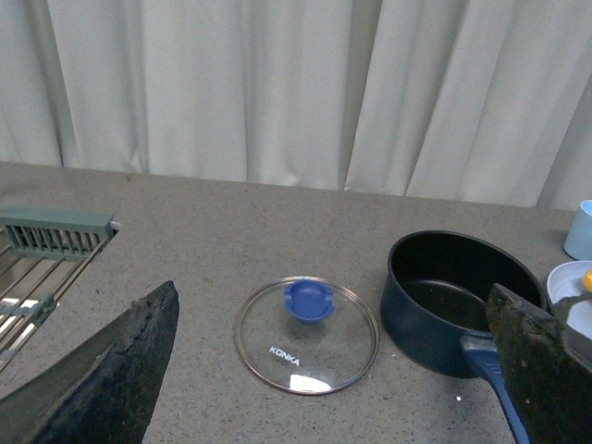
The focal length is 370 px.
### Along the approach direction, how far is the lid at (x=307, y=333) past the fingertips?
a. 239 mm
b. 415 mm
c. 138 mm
a

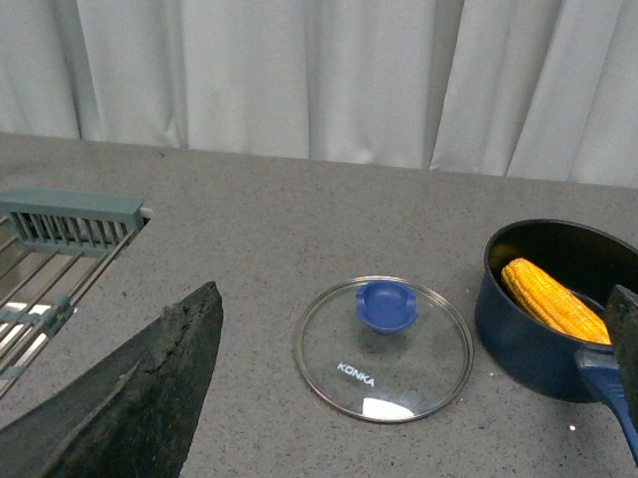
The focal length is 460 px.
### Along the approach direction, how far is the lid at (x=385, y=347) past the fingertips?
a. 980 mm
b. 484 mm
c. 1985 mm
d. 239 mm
d

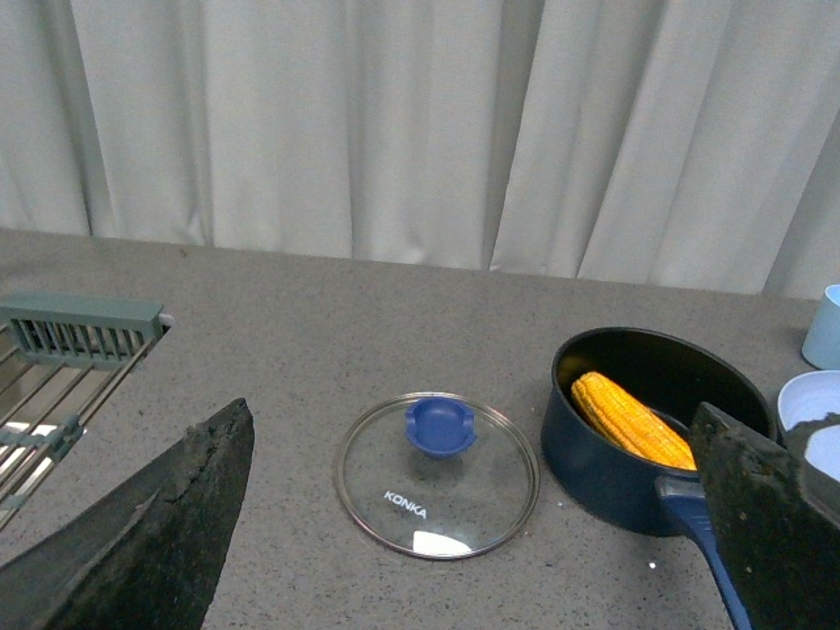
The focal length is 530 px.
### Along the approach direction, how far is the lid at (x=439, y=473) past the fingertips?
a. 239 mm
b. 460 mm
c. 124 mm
a

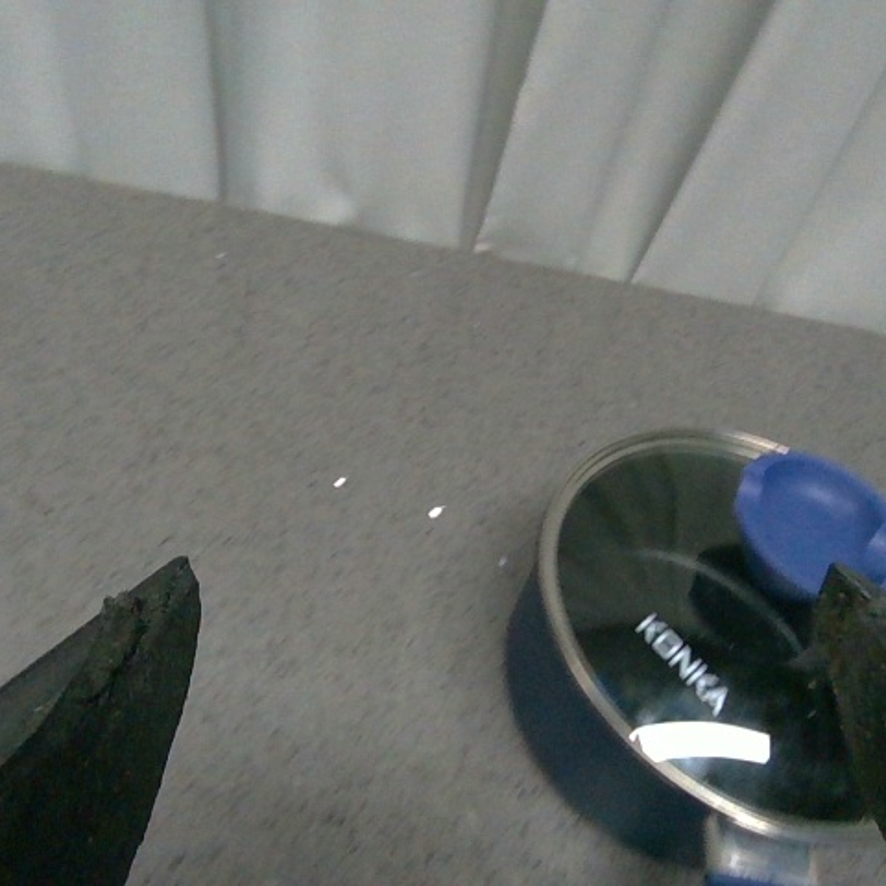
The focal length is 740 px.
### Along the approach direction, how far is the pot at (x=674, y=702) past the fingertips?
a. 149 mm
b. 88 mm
b

